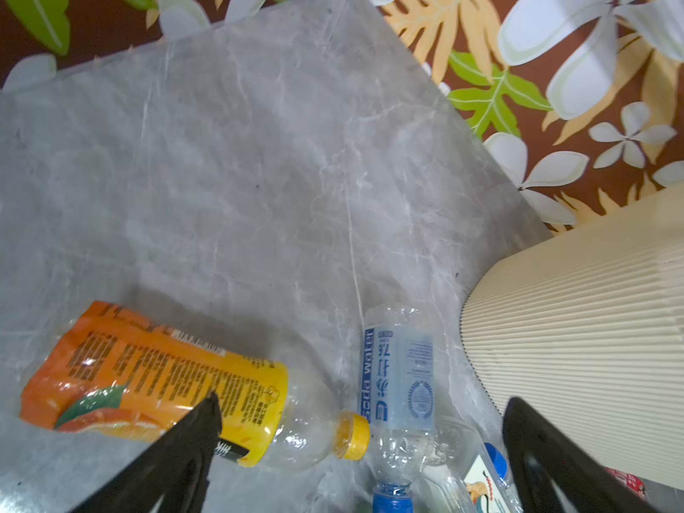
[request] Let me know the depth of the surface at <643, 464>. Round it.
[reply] Estimated at 0.23m.
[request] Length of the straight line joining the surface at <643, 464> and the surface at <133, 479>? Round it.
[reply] Just about 0.37m.
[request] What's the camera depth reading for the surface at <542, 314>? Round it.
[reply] That's 0.26m.
